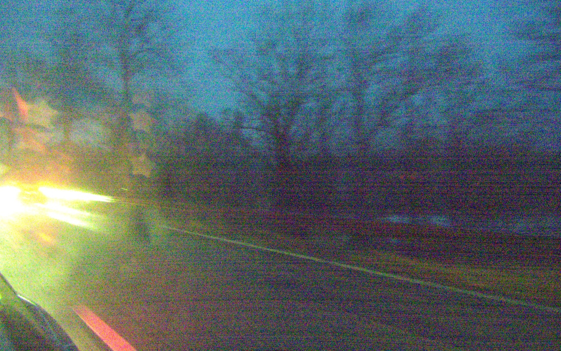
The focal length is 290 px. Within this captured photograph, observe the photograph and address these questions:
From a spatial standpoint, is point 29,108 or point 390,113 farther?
point 29,108

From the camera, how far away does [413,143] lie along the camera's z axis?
107 feet

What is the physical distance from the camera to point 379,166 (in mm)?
31325

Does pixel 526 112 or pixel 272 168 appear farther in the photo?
pixel 272 168

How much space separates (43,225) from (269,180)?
83.7ft

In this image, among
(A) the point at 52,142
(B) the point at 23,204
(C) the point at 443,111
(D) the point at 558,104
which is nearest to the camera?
(B) the point at 23,204

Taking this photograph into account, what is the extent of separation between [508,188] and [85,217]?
1304 inches

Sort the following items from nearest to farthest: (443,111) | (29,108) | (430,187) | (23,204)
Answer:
(23,204) → (430,187) → (443,111) → (29,108)

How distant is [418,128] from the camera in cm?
3080

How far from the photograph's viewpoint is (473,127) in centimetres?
3429

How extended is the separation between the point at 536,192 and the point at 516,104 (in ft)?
25.5

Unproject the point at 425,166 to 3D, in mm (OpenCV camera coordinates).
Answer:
(15831, -781, 30838)

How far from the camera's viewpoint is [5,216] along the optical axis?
1314 cm

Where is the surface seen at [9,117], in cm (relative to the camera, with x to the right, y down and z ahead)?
(-5301, -1101, 5798)

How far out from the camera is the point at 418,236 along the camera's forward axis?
33245 mm

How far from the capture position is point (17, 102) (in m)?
47.6

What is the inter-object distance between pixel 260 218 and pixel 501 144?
2615cm

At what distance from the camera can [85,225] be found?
32.0ft

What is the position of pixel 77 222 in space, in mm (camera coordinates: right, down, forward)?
(-7104, 1654, 10450)

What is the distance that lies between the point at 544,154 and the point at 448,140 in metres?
11.3

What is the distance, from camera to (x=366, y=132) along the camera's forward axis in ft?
115

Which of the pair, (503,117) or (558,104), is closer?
(558,104)

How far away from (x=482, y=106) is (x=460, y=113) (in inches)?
90.1
